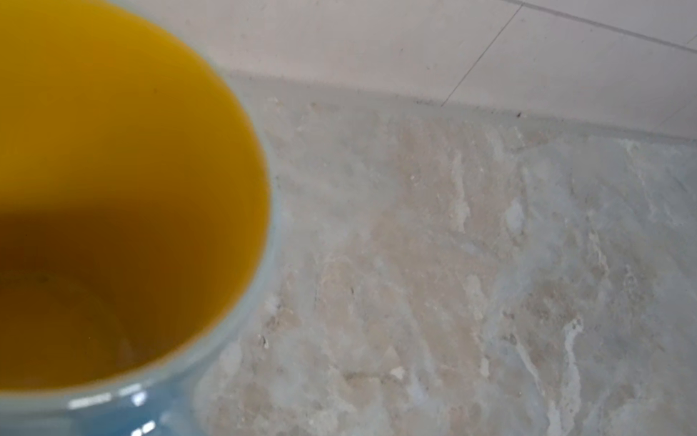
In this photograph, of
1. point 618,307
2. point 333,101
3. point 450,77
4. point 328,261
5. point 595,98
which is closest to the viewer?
point 328,261

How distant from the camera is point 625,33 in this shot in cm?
48.6

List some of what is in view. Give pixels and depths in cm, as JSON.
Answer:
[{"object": "grey marbled tabletop", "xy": [509, 321], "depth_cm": 29.9}]

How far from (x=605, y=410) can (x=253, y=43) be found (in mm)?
280

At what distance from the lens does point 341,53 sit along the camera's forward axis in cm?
36.0

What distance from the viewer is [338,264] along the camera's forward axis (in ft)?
0.831

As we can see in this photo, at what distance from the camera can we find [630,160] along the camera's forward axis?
526mm

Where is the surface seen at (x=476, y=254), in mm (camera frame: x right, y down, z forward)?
(70, 21, 320)

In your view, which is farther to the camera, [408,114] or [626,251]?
[626,251]

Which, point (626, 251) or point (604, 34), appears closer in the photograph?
point (626, 251)

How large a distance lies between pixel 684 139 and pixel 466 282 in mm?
519

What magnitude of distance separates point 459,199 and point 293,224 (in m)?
0.134

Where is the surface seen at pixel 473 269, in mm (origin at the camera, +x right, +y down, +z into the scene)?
(67, 29, 309)

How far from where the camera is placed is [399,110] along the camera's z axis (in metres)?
0.373

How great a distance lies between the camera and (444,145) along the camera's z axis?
37.5 cm

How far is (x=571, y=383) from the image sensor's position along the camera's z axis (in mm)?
297

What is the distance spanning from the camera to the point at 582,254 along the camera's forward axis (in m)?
0.382

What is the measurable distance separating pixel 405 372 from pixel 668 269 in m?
0.279
